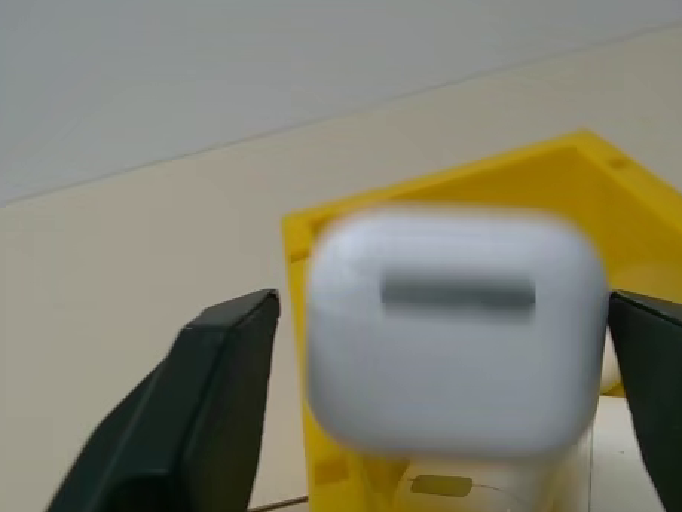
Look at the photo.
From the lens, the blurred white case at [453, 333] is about 0.087 m away.
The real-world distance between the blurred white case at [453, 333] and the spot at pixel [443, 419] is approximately 0.014 m.
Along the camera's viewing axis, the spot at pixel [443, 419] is 0.088 m out.
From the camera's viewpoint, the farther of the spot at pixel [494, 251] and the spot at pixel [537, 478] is the spot at pixel [537, 478].
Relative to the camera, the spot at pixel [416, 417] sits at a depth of 0.089 m.
